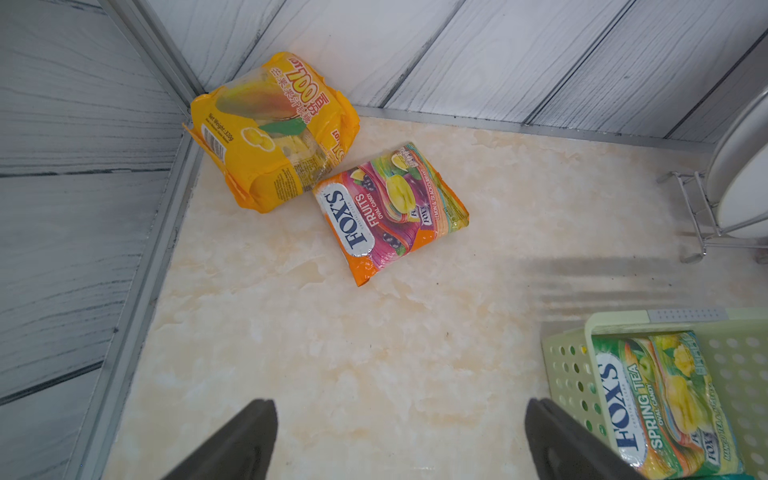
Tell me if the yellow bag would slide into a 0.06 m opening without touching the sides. no
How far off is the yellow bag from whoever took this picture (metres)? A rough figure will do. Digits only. 0.31
